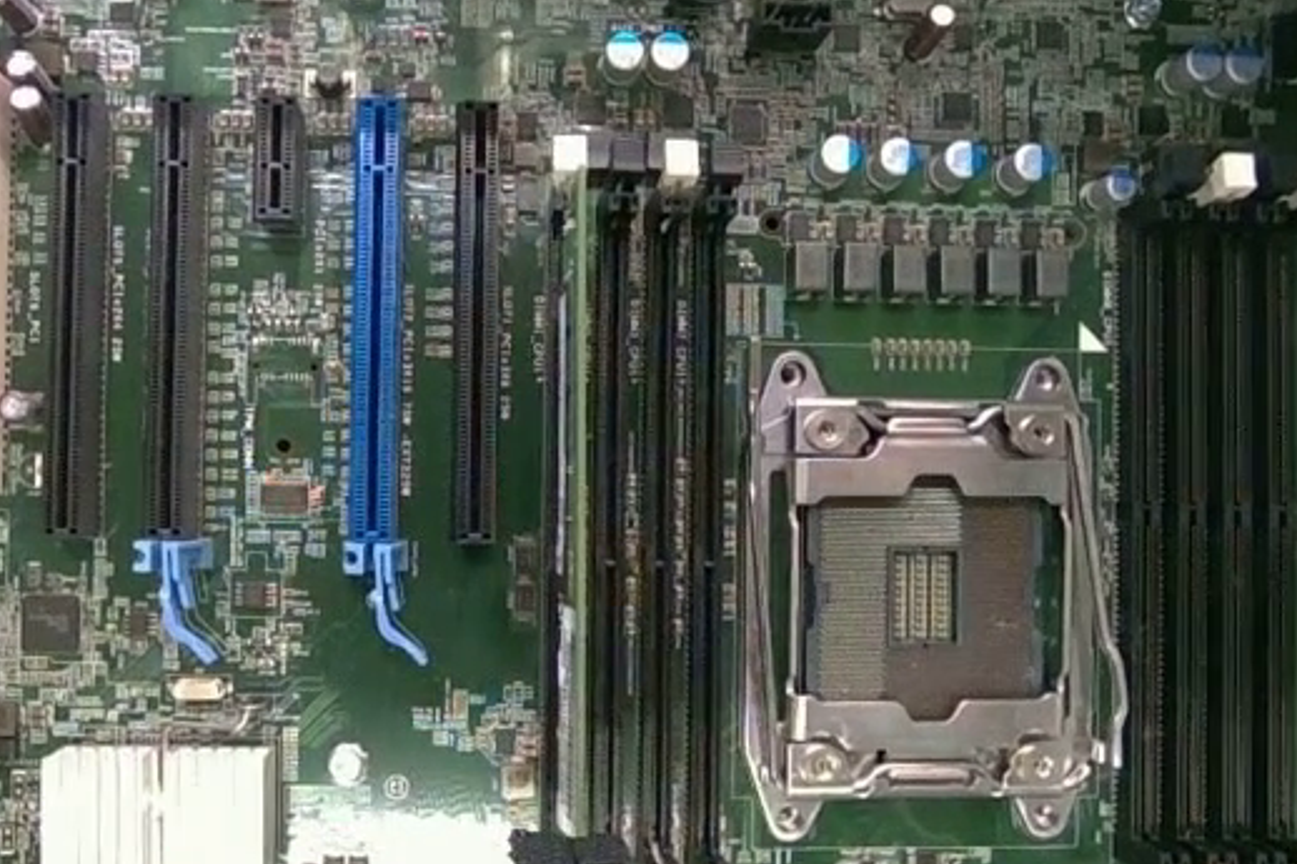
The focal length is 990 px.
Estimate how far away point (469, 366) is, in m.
0.206
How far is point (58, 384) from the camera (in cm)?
19.8
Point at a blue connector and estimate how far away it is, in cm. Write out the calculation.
Pixel: (171, 559)
Endpoints: (171, 542), (178, 644)
Span in pixels = sqrt((178 - 171)**2 + (644 - 542)**2) = 102 px
Physical span ~ 2.0 cm
Depth = focal length * physical span / span in pixels = 990 * 2.0 / 102 = 19.4 cm
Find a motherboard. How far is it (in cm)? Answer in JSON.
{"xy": [679, 371], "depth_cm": 20.9}
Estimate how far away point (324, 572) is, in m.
0.207
